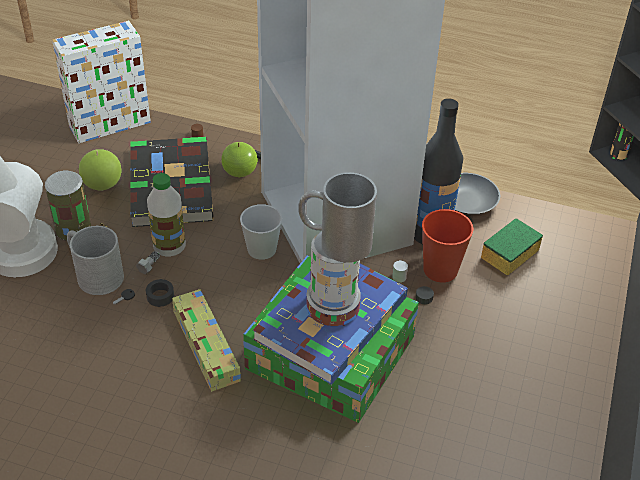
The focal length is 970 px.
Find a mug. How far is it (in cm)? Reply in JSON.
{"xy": [96, 269], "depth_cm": 165.9}
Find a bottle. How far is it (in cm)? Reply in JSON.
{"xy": [166, 217], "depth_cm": 170.8}
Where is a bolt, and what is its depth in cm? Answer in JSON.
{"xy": [147, 263], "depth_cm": 172.9}
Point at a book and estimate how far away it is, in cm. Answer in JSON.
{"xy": [325, 341], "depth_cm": 149.6}
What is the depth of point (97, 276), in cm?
167.1
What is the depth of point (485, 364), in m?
1.616
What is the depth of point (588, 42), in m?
3.464
